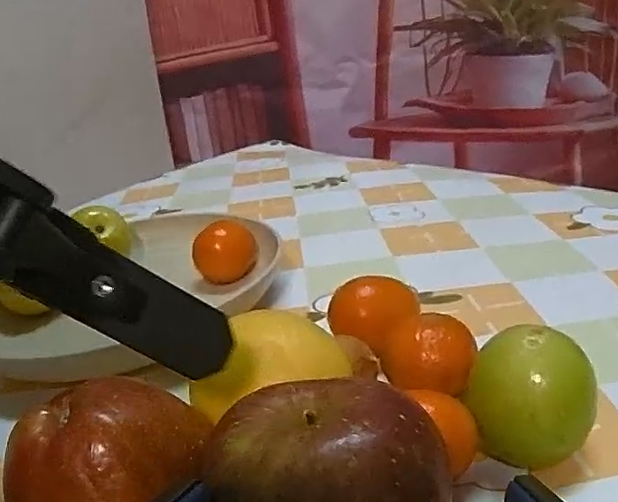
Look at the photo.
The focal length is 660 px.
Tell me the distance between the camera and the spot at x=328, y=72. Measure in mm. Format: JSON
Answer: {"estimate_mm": 968}
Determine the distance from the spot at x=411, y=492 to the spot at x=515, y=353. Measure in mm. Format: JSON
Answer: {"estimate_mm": 92}
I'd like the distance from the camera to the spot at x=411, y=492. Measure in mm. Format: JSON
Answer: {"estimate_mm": 124}
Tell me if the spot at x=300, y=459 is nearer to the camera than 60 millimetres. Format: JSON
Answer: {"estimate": false}
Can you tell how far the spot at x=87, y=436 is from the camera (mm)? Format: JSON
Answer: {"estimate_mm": 170}
